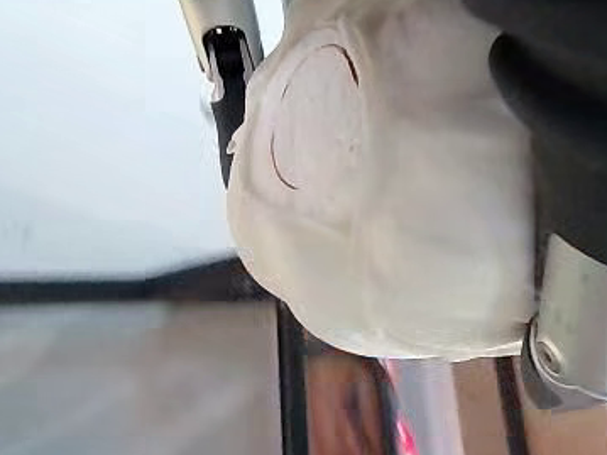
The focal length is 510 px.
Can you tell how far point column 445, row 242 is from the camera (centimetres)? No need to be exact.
I'd say 8 cm.
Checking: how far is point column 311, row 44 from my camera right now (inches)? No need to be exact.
About 4 in from the camera.
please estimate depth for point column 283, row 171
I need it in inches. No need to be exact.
I'd estimate 4 in.
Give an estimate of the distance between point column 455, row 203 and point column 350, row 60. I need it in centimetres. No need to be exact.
About 3 cm, straight-line.
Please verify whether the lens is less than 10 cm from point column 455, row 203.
yes
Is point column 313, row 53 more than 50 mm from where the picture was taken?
yes
